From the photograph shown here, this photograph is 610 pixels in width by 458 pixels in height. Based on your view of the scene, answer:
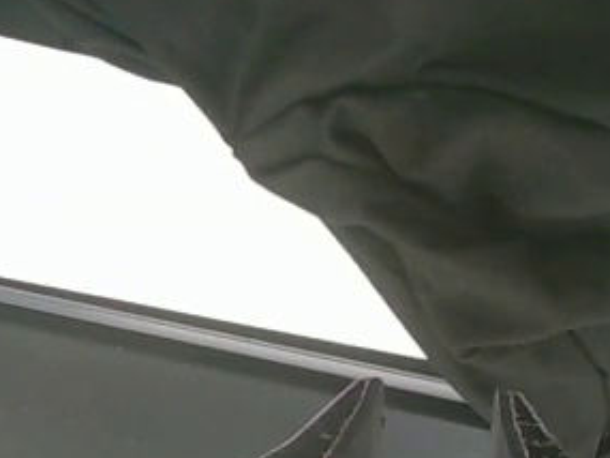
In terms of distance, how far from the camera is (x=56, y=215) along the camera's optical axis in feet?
1.007

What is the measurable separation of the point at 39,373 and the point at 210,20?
207 mm

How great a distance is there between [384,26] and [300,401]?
0.167 metres

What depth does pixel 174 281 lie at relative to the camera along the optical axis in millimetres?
310

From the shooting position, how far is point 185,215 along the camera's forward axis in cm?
28.5

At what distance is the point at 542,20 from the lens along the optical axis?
19.4 centimetres

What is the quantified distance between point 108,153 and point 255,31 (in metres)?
0.079

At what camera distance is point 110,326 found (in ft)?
1.124

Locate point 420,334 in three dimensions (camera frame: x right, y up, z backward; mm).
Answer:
(38, -35, -268)

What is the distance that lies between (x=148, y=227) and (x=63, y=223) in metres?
0.034

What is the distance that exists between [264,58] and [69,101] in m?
0.076

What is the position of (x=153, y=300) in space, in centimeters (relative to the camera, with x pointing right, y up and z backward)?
(-5.5, -2.7, -32.2)

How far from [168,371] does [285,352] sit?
0.181ft

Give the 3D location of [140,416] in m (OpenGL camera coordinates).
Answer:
(-0.070, -0.081, -0.371)

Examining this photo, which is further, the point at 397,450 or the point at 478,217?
the point at 397,450

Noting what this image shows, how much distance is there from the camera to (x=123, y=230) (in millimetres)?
300

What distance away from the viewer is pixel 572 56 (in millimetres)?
195

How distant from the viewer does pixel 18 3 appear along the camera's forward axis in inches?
9.60

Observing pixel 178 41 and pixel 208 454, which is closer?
pixel 178 41

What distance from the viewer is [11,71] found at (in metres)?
0.270
